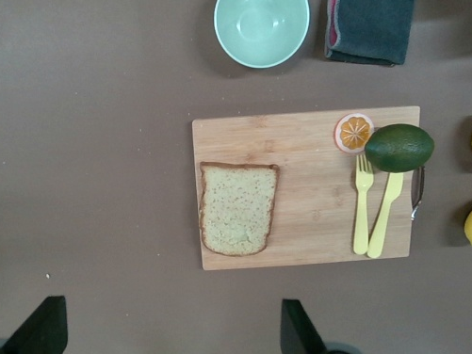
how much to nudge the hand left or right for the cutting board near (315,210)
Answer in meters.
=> Should be 0.19 m right.
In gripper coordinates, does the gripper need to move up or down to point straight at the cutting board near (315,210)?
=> It's down in the gripper's frame.
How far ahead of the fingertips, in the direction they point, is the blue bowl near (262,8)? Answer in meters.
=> 0.36 m or so.
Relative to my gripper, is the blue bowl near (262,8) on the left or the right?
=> I'm going with right.
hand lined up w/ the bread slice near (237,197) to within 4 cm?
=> No
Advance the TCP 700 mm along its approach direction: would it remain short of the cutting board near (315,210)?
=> No
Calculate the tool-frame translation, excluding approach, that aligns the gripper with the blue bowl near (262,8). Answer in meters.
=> Shift 0.10 m right and 0.24 m up.
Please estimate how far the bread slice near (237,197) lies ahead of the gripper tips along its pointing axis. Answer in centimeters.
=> It's 39 cm.
